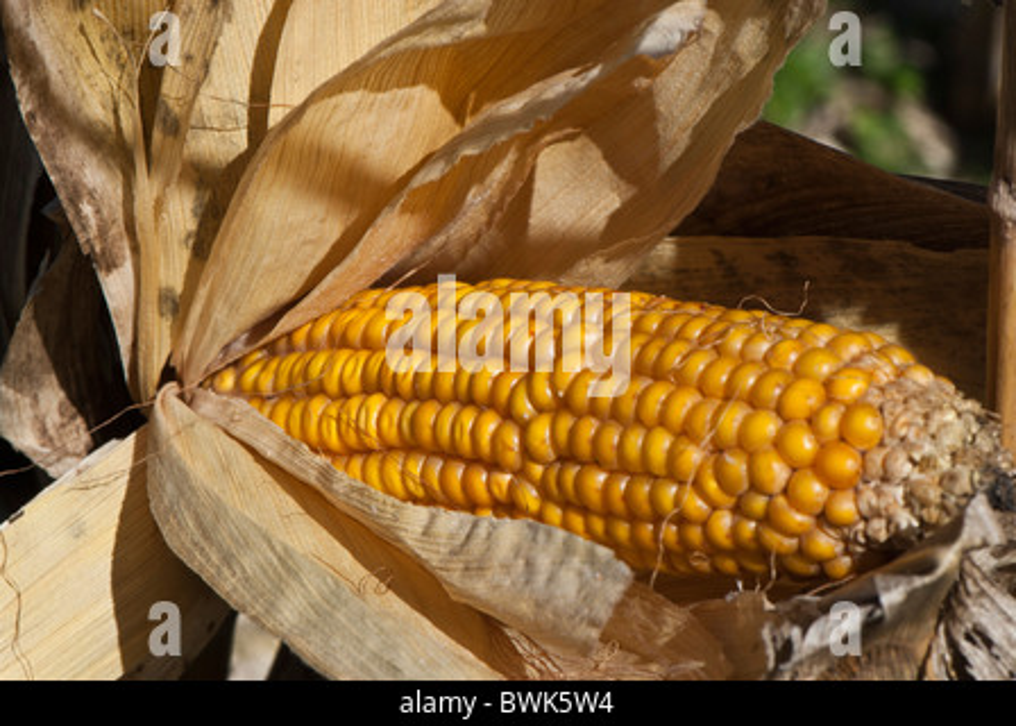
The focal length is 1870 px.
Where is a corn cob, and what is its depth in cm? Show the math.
Location: (652, 443)
Opposite edges: (216, 375), (1005, 470)
Size in pixels = sqrt((1005 - 216)^2 + (470 - 375)^2) = 795 px
Real size ≈ 16.5 cm
Distance = focal length * real size / size in pixels = 1870 * 16.5 / 795 = 38.8 cm
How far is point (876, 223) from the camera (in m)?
0.497
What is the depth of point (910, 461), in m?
0.367
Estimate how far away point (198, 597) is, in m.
0.445
